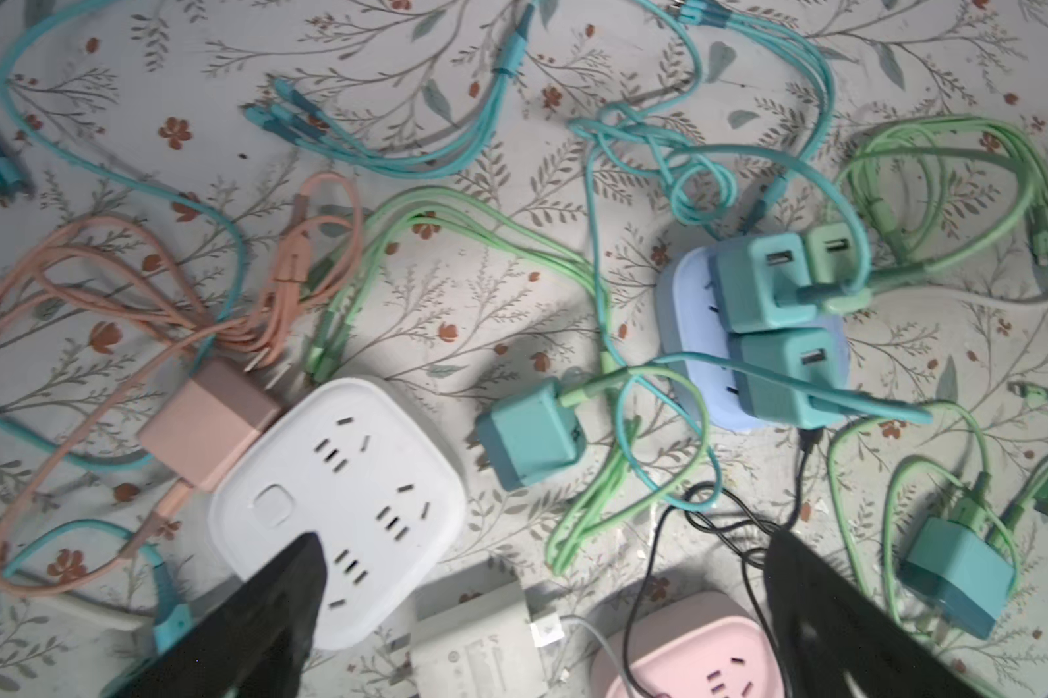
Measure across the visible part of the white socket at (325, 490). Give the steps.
Physical span ≈ 9.9 cm
Edge pixels: (266, 431), (420, 585)
Apparent span = √((420 − 266)² + (585 − 431)²) = 218 px
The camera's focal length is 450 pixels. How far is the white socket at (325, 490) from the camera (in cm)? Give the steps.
Distance from the camera = focal length × physical span / apparent span = 450 × 9.9 / 218 = 20.4 cm
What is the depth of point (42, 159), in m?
0.23
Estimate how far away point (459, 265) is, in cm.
25.9
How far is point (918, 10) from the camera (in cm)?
32.4
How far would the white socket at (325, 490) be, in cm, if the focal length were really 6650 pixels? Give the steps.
Distance from the camera = focal length × physical span / apparent span = 6650 × 9.9 / 218 = 302.0 cm
